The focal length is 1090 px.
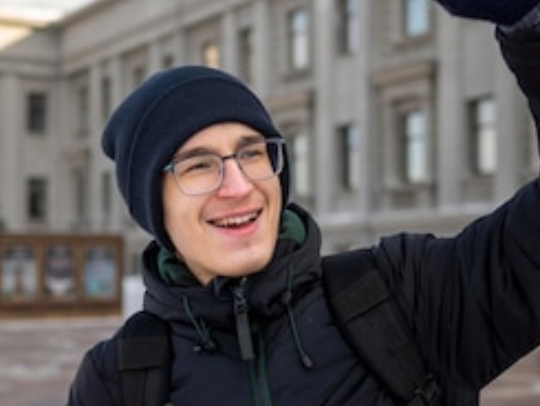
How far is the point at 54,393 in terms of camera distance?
1164cm

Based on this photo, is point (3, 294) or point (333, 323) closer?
point (333, 323)

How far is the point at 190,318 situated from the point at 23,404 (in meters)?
9.57

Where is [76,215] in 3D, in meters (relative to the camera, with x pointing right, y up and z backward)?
(-9.30, -0.62, -53.11)

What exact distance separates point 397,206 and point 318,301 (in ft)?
104

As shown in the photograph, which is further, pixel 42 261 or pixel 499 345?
pixel 42 261

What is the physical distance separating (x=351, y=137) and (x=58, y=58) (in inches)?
888

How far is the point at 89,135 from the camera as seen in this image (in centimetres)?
5199

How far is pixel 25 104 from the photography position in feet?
175

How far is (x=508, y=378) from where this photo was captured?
11.7m

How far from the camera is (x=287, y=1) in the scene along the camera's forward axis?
3906cm

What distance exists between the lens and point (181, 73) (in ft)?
5.97

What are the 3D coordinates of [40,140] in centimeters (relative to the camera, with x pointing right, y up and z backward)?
(-1110, 301, -5392)

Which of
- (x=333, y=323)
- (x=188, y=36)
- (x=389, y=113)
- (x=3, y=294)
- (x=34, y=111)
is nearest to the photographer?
(x=333, y=323)

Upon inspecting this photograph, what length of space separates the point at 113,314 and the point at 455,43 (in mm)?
12263

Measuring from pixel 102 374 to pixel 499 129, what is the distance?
28271 mm

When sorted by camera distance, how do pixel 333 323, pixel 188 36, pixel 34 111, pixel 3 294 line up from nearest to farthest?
pixel 333 323, pixel 3 294, pixel 188 36, pixel 34 111

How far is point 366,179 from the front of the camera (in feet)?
112

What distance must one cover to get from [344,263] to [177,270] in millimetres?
276

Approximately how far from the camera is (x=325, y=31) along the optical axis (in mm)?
36567

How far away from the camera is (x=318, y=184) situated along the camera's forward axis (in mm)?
36355

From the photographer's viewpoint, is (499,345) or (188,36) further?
(188,36)

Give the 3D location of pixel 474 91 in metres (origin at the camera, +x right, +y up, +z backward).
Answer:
(5.74, 3.10, -30.59)
